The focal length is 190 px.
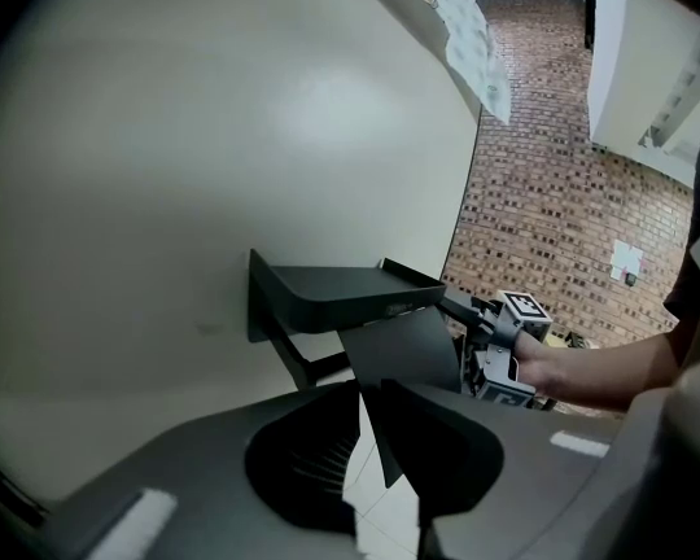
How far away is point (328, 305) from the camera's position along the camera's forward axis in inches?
4.25

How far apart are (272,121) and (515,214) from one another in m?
1.871

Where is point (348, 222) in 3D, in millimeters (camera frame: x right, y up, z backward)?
(-3, 61, -202)

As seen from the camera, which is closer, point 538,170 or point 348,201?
point 348,201

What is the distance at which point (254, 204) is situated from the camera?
0.138 m

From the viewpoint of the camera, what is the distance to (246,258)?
0.151 metres

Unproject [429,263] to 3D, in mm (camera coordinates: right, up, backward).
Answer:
(155, 33, -362)

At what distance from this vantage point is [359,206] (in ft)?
0.666

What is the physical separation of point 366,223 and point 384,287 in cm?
7.9

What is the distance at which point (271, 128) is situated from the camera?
0.120m

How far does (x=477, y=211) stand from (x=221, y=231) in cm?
198.4

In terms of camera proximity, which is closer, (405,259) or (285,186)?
(285,186)

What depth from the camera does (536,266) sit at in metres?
1.148

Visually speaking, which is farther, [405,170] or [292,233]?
[405,170]

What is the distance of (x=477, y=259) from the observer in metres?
1.556

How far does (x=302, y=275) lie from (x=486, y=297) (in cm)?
180.5

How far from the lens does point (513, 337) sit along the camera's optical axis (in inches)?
6.75
